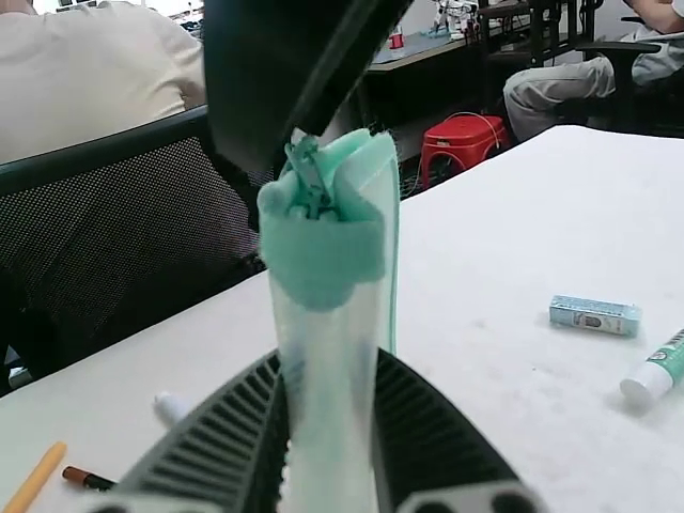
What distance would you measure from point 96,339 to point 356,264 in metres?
0.658

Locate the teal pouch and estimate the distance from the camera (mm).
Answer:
(330, 246), 104 mm

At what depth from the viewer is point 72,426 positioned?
39.4 centimetres

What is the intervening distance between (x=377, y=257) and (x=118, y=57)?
2.239 ft

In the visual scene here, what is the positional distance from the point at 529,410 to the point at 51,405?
0.395 meters

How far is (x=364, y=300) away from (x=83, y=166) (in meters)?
0.532

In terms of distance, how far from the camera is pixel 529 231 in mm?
473

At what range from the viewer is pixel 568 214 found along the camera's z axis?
483mm

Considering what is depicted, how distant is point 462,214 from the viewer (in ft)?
1.760

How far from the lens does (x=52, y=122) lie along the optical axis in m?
0.610

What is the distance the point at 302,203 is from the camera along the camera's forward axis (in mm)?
106

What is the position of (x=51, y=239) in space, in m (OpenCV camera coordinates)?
(-0.343, -0.023, 0.573)

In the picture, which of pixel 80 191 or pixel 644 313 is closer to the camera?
pixel 644 313

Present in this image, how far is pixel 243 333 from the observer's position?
0.427 metres

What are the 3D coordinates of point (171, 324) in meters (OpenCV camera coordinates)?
(-0.169, 0.064, 0.477)

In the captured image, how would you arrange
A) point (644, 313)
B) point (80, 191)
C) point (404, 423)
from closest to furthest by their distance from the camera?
point (404, 423) < point (644, 313) < point (80, 191)

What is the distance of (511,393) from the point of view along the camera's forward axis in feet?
1.009

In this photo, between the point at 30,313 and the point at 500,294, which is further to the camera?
the point at 30,313
